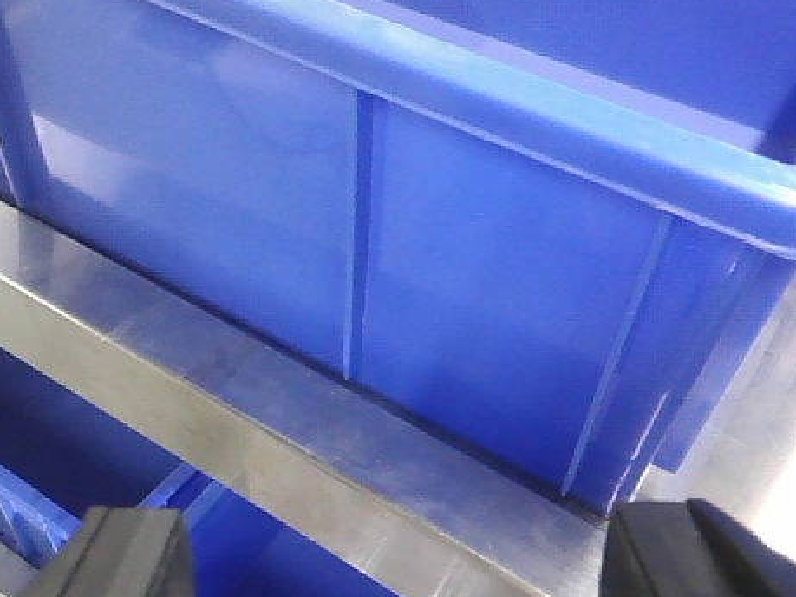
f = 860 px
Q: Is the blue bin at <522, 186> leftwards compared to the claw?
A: no
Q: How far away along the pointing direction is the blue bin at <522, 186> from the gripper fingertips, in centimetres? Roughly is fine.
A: About 16 centimetres along the axis.
